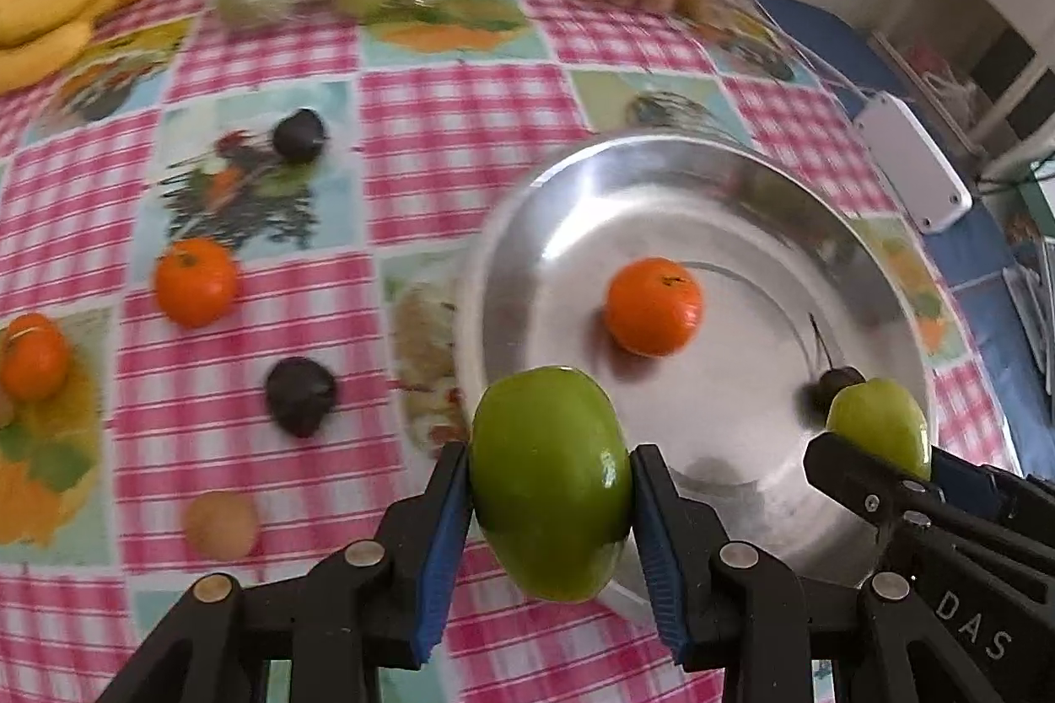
the green mango at (551, 485) width across	34mm
the green mango at (551, 485) distance from viewpoint	99mm
